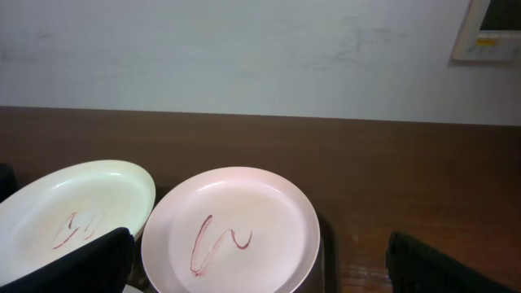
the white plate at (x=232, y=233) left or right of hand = left
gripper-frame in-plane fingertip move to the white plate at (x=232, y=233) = 2.9 cm left / 13.9 cm down
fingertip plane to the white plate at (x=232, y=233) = 15.4 cm
